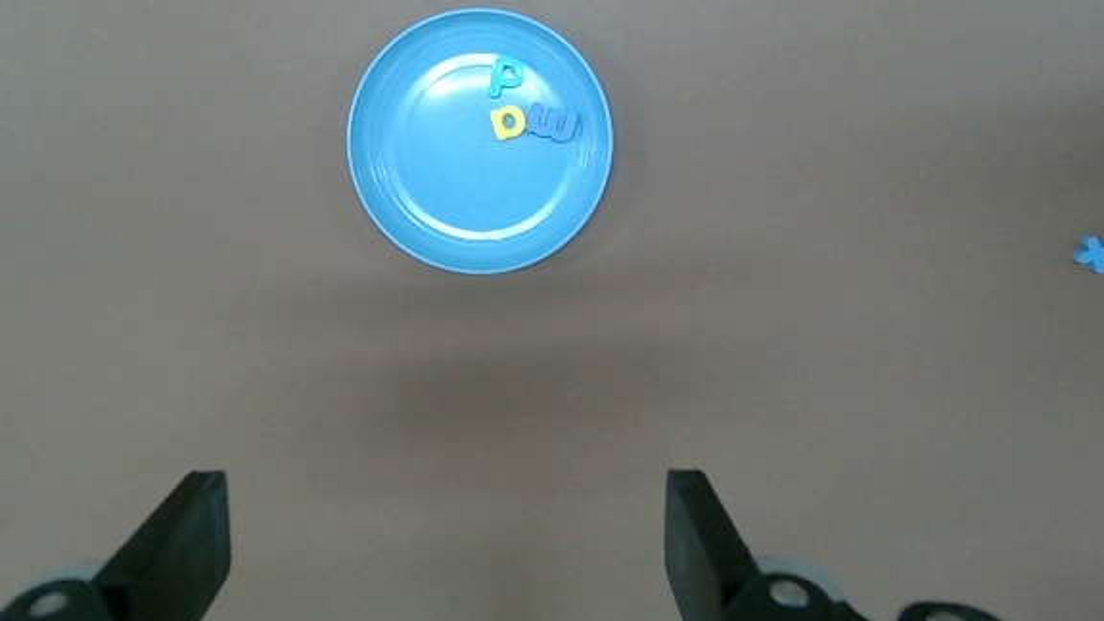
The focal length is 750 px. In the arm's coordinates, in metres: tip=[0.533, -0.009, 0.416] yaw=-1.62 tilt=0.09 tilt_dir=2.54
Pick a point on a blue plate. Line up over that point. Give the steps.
Blue plate: at (480, 135)
Going straight down, the gripper lands at: (507, 199)
Error right in the picture ≈ -0.020 m
Error up in the picture ≈ 0.050 m
Picture right, in the arm's axes = (cos(yaw), sin(yaw)) = (cos(-1.62), sin(-1.62)) = (-0.049, -0.999)
Picture up, in the arm's axes = (-sin(yaw), cos(yaw)) = (0.999, -0.049)
Move = error right × picture right + error up × picture up = -0.020 × (-0.049, -0.999) + 0.050 × (0.999, -0.049) = (0.051, 0.018) m
Goal = tip + move = (0.533, -0.009) + (0.051, 0.018) = (0.584, 0.009) m
Length of the move = √(0.051² + 0.018²) = 0.054 m
Lined up to begin with (within 0.02 m)? 0.054 ≥ 0.02, so no
